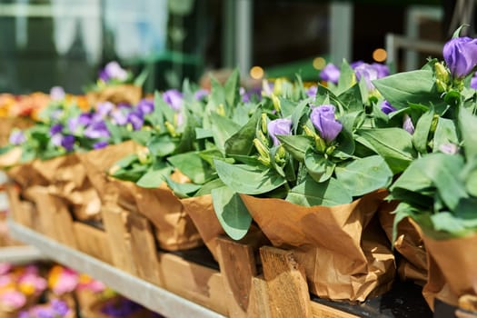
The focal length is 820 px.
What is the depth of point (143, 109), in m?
1.432
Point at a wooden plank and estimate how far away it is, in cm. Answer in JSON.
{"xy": [144, 249], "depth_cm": 126.2}
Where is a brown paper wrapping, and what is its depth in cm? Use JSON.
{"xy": [331, 243], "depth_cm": 93.3}
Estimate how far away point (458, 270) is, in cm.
79.8
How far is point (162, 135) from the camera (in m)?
1.236
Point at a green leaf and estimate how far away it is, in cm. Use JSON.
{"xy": [409, 88], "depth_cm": 95.8}
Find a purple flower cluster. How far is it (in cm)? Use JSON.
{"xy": [325, 122], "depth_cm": 89.8}
